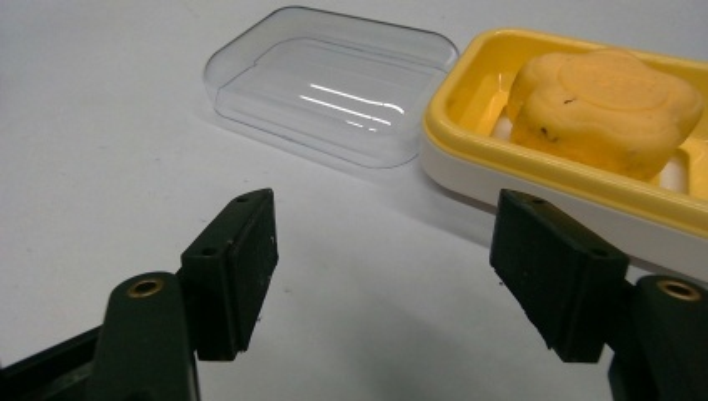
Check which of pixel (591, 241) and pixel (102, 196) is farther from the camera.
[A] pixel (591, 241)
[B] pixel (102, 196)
[B]
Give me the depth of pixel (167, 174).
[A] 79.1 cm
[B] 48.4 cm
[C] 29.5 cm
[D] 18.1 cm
[D]
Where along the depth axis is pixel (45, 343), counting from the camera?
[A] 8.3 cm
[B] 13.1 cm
[B]
